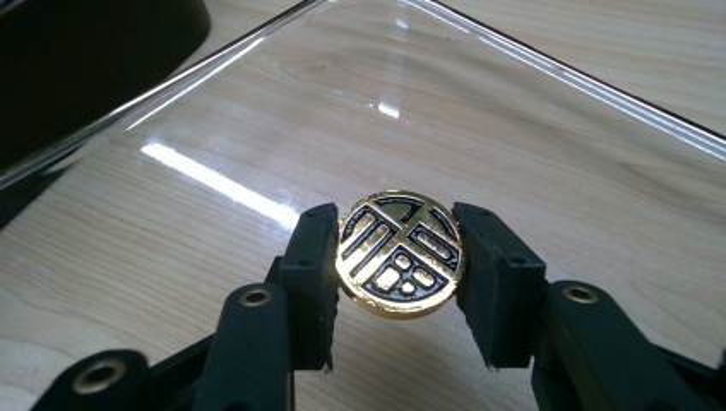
the surface at column 358, row 139 depth value = 18.1 cm
the surface at column 232, row 83 → the surface at column 249, row 319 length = 17.9 cm
which farther the surface at column 232, row 83 or the surface at column 593, row 153 = the surface at column 232, row 83
lens-to-surface at column 249, row 319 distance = 6.1 cm
the surface at column 403, row 35 observed depth = 22.1 cm
estimated depth of the surface at column 488, row 43 = 21.3 cm
